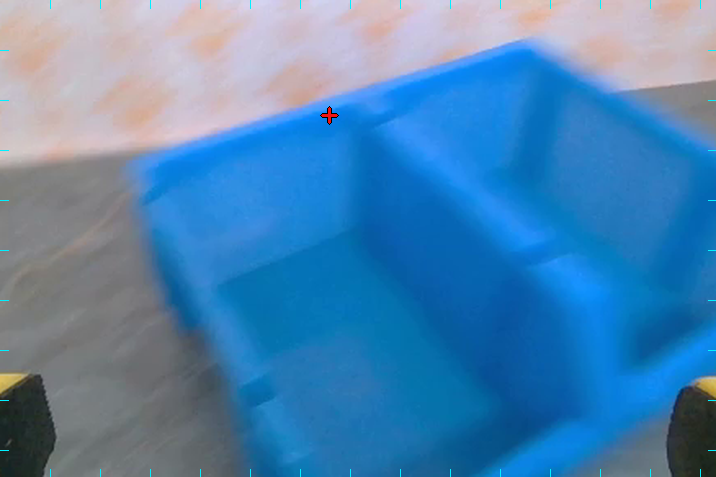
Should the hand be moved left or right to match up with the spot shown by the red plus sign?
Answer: left
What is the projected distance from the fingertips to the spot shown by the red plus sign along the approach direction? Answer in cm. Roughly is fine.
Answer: 31
